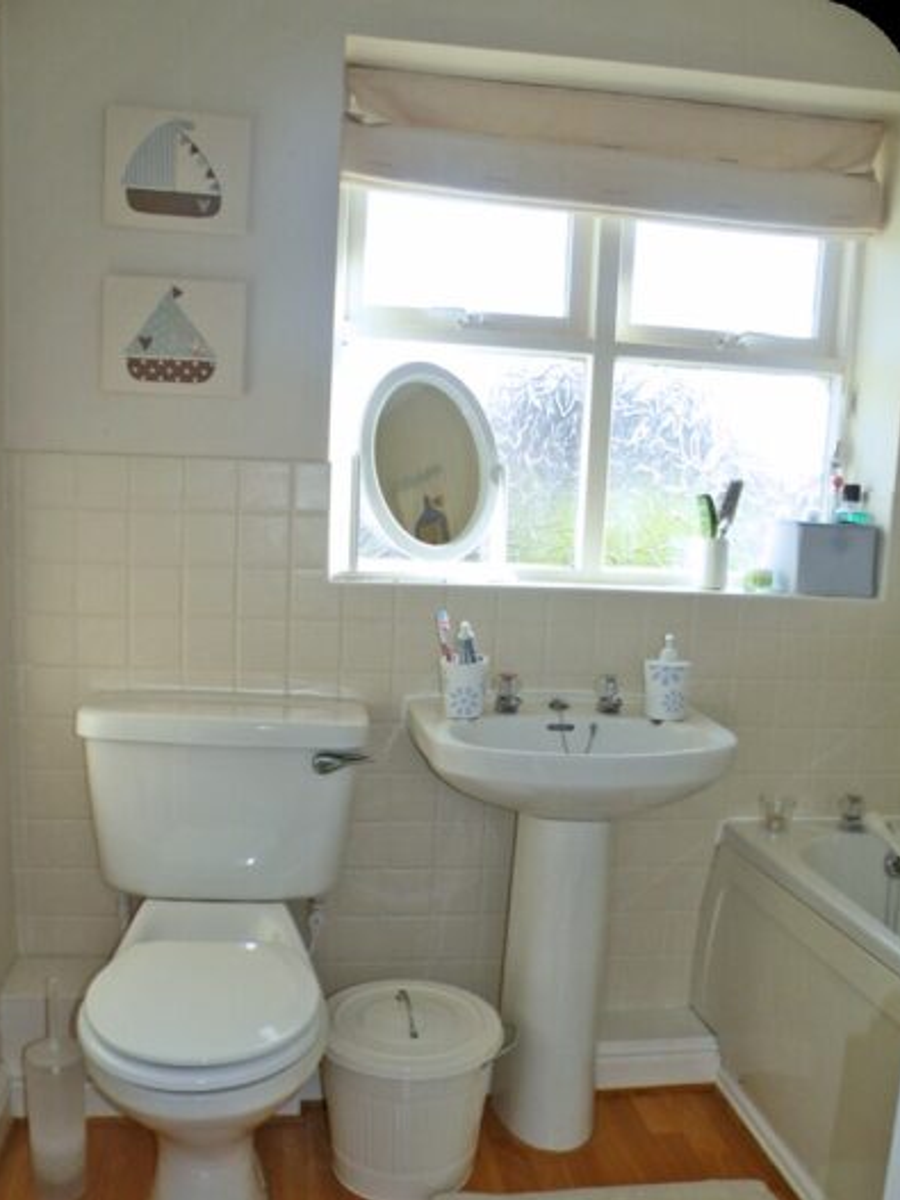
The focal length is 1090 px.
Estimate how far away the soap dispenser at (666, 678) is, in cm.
211.7
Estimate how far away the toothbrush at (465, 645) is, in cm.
203.1
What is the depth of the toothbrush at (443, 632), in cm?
208.6
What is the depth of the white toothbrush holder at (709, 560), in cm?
235.7
